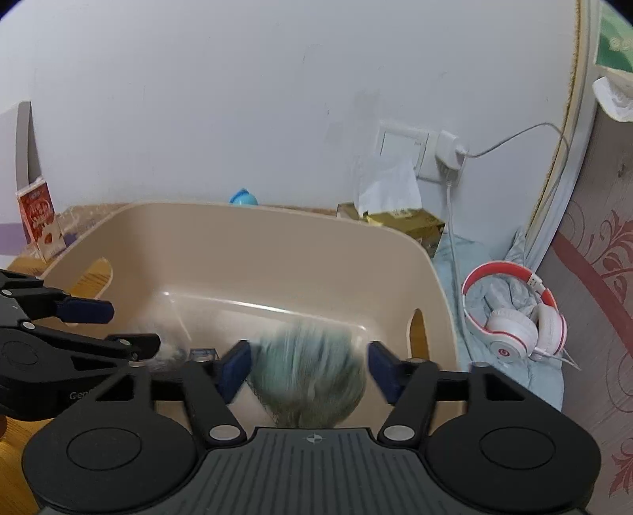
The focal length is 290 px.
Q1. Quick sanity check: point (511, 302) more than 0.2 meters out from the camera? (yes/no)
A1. yes

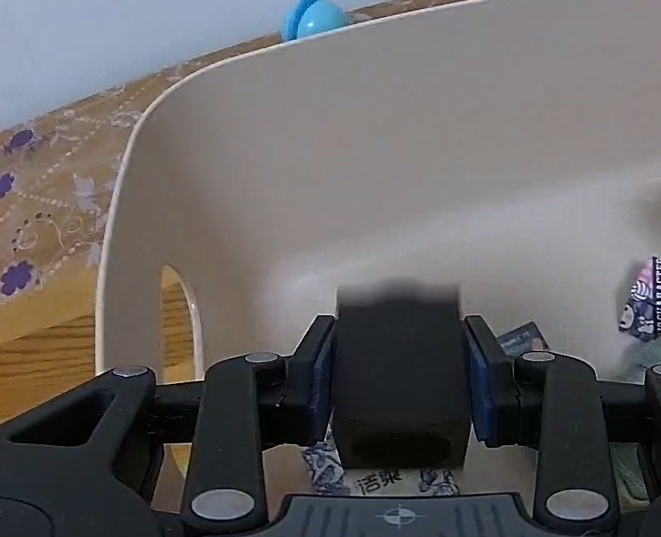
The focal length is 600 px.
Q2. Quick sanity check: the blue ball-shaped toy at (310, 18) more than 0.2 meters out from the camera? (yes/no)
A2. yes

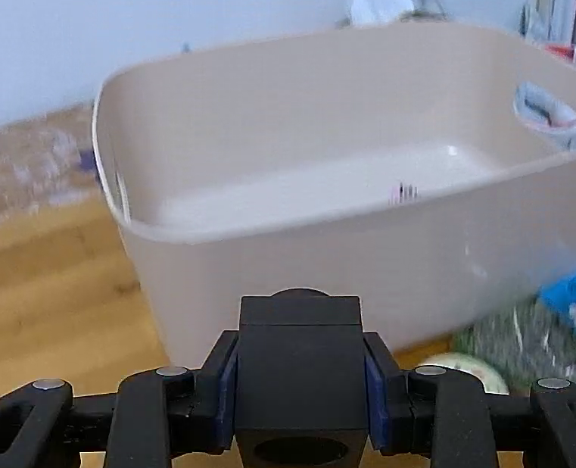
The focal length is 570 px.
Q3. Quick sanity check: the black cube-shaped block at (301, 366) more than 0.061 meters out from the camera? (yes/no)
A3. yes

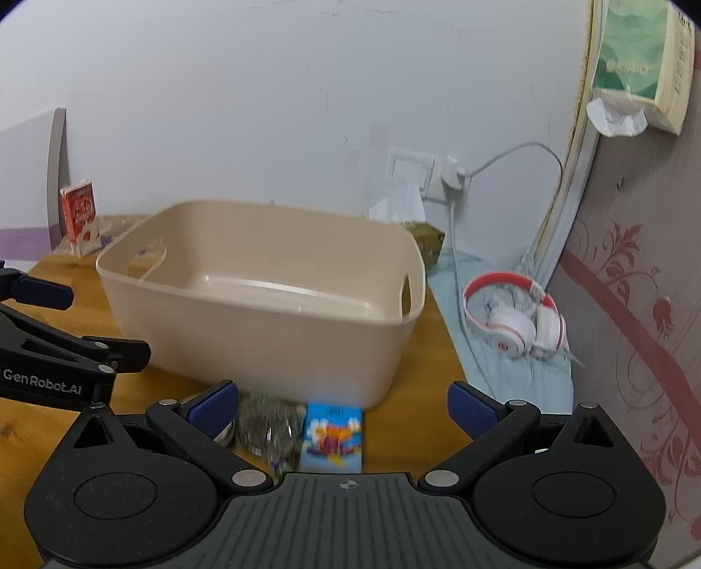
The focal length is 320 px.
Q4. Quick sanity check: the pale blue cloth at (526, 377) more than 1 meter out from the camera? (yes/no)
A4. no

